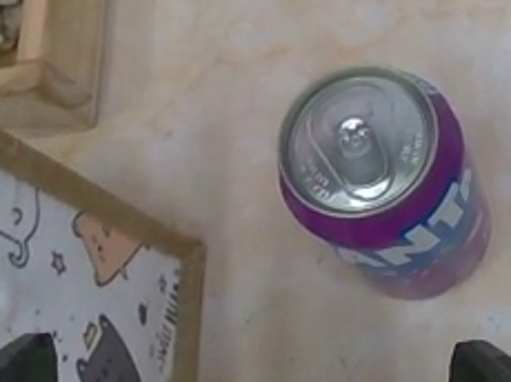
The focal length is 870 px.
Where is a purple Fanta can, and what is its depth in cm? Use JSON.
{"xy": [376, 169], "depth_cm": 28.2}
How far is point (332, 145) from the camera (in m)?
0.290
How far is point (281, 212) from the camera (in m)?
0.415
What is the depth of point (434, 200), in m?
0.282
